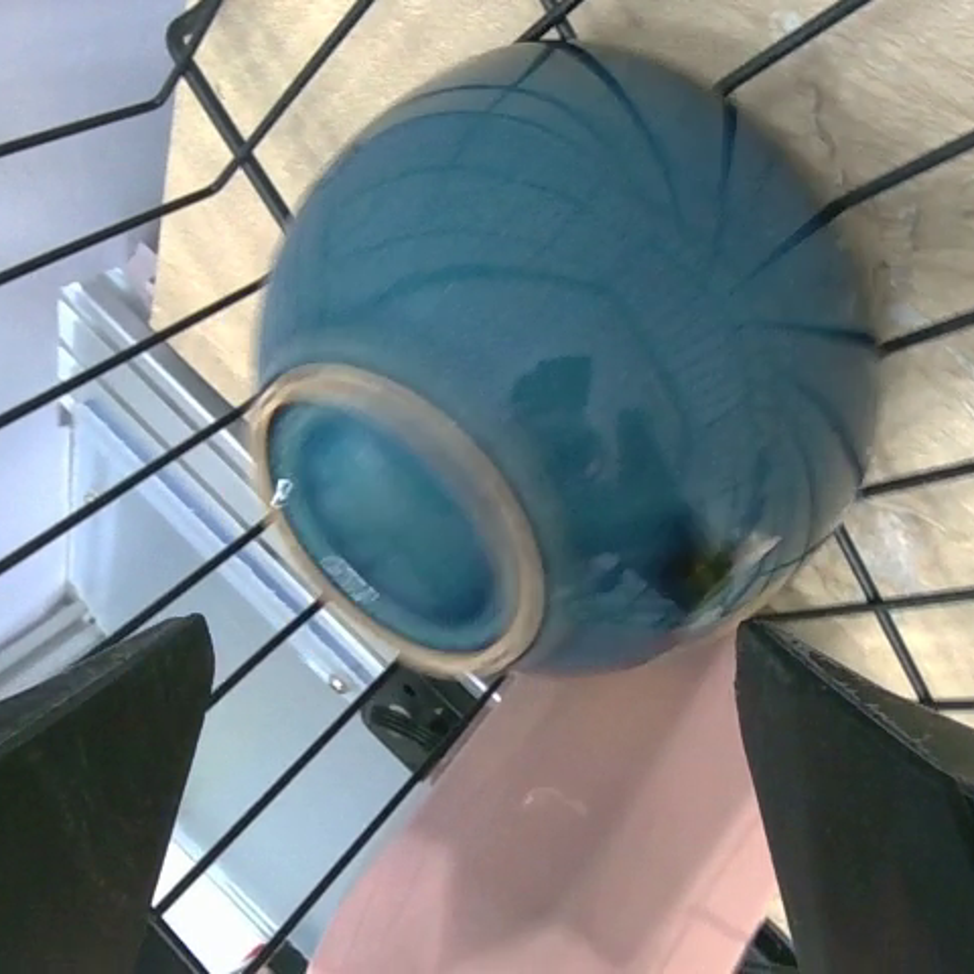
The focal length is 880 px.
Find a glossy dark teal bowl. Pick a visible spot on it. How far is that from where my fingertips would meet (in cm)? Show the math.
Where the fingertips would meet: pixel (469, 635), depth ≈ 14.8 cm
Glossy dark teal bowl: pixel (569, 360), depth ≈ 12.8 cm
Forward = object depth − fingertip depth = 12.8 − 14.8 = -2.0 cm
Right of the fingertips ≈ 1.6 cm
Down from the fingertips ≈ -4.4 cm
Straight-line distance = √(forward² + right² + down²) = √((-2.0)² + 1.6² + (-4.4)²) = 5.1 cm
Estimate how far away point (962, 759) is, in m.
0.086
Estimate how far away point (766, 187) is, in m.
0.146
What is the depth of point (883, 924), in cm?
8.9
